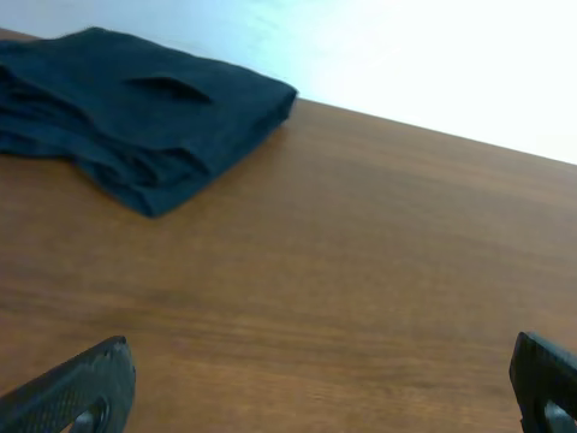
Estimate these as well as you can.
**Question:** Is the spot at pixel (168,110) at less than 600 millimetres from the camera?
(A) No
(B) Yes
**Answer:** B

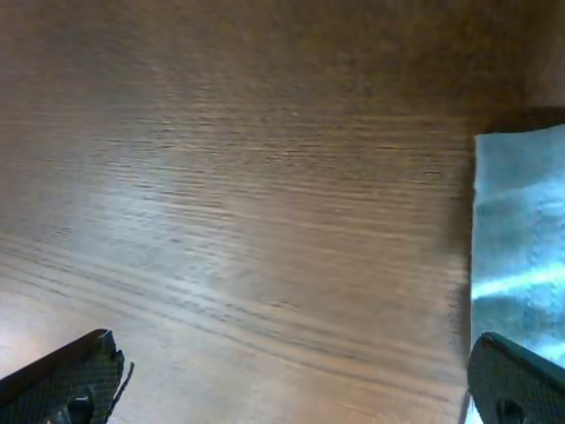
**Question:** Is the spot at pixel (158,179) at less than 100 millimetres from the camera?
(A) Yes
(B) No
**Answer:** B

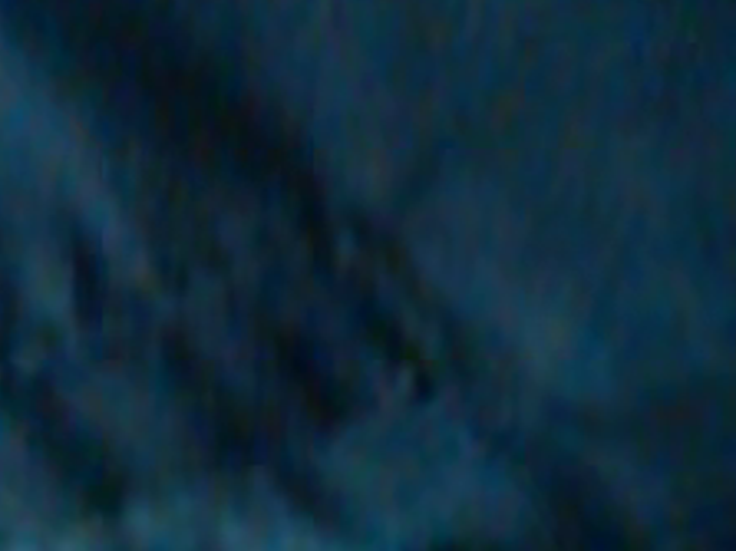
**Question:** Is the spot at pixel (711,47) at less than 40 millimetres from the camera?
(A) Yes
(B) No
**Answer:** B

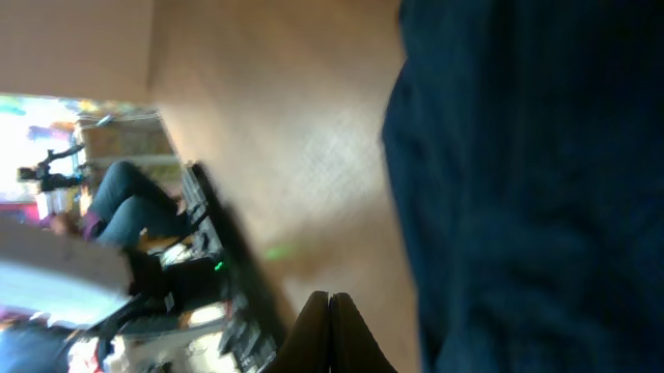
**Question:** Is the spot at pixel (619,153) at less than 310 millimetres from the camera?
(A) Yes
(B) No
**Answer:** A

